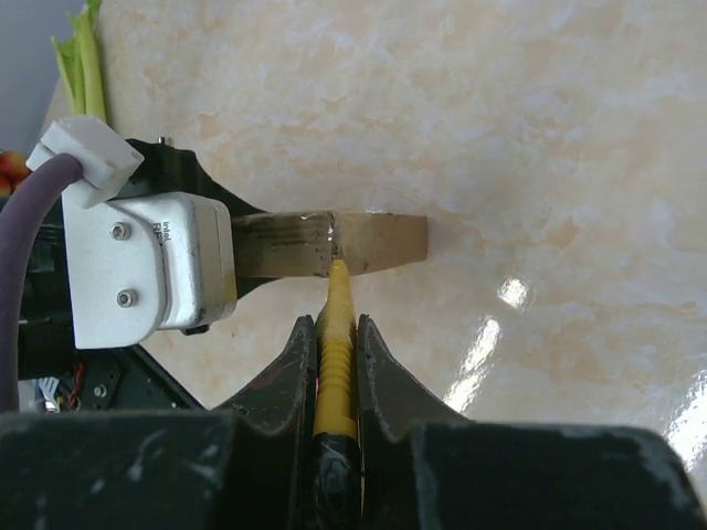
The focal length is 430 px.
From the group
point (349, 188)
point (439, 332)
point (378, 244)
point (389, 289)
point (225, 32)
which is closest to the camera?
point (378, 244)

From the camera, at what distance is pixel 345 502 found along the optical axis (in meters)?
0.077

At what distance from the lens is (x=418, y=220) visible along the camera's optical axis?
305 millimetres

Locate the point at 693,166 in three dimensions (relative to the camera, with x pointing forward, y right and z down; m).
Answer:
(0.247, 0.197, -0.059)

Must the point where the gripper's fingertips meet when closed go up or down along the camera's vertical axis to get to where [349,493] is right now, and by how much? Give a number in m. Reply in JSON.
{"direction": "down", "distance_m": 0.021}

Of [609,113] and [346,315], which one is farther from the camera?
[609,113]

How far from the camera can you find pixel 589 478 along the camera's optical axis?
0.103 ft

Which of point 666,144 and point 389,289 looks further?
point 389,289

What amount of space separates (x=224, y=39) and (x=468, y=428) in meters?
0.500

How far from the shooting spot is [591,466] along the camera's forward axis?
0.032 meters

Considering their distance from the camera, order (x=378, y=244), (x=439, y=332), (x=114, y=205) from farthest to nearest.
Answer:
(x=439, y=332) → (x=378, y=244) → (x=114, y=205)

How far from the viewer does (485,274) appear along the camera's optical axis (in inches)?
11.76

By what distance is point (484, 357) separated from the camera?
11.60 inches

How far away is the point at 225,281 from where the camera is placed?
14.5 cm

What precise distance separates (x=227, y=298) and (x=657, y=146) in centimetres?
26.5

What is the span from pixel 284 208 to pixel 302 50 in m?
0.147

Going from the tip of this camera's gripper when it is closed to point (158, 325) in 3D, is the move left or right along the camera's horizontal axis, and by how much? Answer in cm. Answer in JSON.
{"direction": "left", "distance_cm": 5.5}

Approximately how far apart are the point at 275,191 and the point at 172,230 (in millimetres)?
274

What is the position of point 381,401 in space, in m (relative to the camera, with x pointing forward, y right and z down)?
(0.081, 0.005, 0.025)

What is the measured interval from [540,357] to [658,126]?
6.19 inches

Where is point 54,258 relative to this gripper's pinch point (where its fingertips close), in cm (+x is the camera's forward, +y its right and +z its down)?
(3.0, -12.1, -2.4)

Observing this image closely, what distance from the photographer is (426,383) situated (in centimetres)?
31.2

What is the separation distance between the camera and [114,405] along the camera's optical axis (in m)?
0.474

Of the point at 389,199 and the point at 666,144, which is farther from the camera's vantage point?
the point at 389,199

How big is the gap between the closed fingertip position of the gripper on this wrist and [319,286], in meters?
0.215

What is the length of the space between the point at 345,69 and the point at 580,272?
249 mm

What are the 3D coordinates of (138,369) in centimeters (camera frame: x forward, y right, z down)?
(45.9, -23.0, 10.8)
